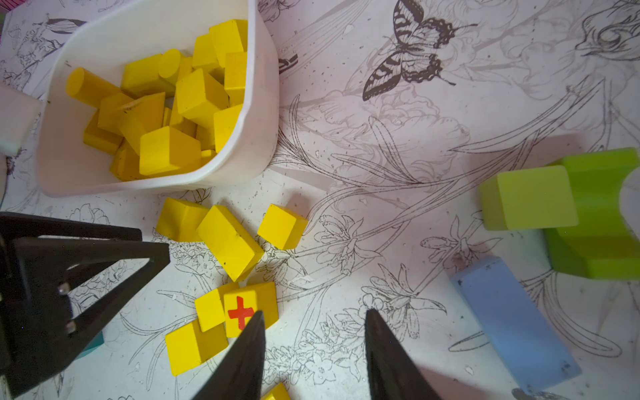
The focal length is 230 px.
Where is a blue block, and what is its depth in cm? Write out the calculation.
Pixel: (512, 322)
Edge pixels: (490, 342), (538, 309)
Apparent size = sqrt((538 - 490)^2 + (342 - 309)^2) = 58 px
True size: about 3.0 cm
Depth = focal length * true size / apparent size = 230 * 3.0 / 58 = 11.9 cm
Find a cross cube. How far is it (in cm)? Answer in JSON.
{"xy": [240, 309], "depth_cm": 16.3}
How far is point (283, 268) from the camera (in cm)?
18.9
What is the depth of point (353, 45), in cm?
19.8
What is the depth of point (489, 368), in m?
0.137
